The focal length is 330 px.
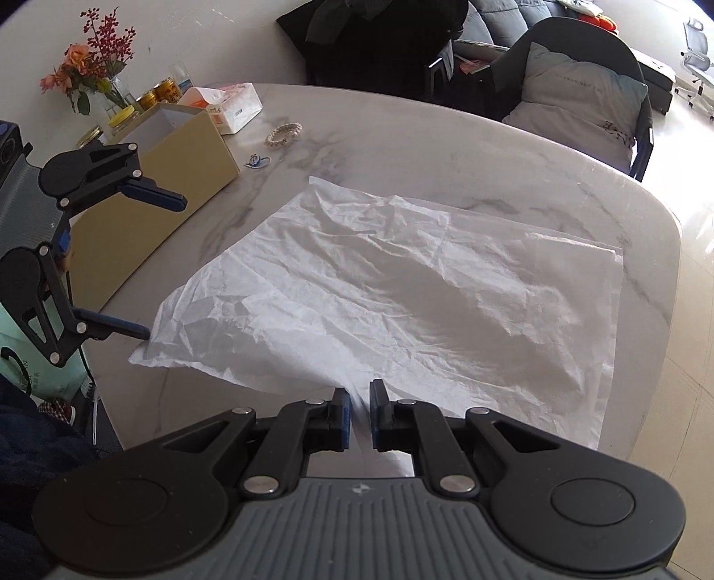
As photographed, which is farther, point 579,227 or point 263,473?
point 579,227

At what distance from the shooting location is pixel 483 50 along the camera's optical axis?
3.036 ft

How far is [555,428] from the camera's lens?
0.189 m

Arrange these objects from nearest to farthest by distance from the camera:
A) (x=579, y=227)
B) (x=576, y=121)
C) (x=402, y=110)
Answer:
(x=579, y=227) < (x=402, y=110) < (x=576, y=121)

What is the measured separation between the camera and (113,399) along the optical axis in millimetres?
292

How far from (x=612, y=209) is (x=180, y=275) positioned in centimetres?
51.2

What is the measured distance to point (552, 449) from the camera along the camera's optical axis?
0.066m

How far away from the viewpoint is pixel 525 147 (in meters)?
0.355

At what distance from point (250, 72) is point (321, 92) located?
627 millimetres

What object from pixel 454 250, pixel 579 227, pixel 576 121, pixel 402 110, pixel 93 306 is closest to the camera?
pixel 454 250

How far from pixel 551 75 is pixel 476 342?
1.008 metres

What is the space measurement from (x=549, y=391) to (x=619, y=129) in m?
0.941

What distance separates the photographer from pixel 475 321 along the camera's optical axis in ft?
0.705

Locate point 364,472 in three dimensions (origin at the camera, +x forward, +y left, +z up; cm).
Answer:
(21.5, -0.4, -11.5)

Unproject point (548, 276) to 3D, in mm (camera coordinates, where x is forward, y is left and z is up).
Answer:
(233, -150, 26)

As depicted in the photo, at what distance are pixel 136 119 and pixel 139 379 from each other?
475 mm

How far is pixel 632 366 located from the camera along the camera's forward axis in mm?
203

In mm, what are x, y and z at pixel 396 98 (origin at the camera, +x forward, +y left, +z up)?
(478, -63, 355)

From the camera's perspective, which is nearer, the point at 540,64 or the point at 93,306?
the point at 93,306

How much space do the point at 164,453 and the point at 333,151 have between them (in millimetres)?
439

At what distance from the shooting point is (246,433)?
0.263 feet

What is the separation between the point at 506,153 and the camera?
35.5cm

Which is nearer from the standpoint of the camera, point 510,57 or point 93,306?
point 93,306
